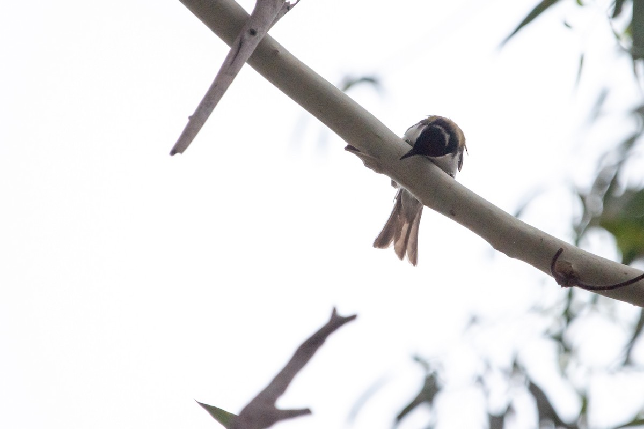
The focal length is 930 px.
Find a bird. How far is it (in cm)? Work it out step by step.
Position in the image: (405, 205)
Edges: (396, 255), (447, 118)
Size in the image = √((447 − 396)² + (255 − 118)²) = 146 px
True size ≈ 10.5 cm
Depth = focal length × true size ÷ size in the image = 930 × 10.5 ÷ 146 = 66.9 cm
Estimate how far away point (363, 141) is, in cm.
44.3
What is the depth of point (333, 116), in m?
0.44
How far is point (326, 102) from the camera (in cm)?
43.6
